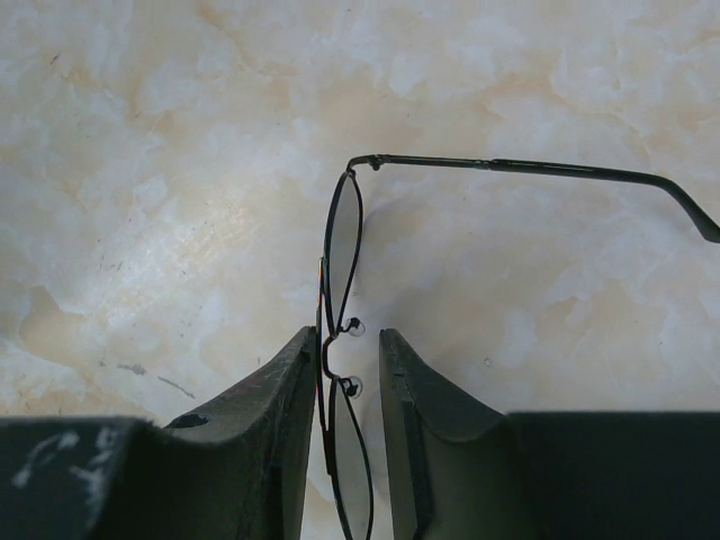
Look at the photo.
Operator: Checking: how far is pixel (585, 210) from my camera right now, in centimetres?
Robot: 19.0
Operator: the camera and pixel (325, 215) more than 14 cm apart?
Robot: yep
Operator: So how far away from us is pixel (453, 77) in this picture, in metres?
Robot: 0.201
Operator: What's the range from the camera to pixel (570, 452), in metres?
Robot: 0.033
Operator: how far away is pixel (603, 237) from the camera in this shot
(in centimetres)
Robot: 18.8
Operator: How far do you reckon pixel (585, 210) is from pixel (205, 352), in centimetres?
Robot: 17.9
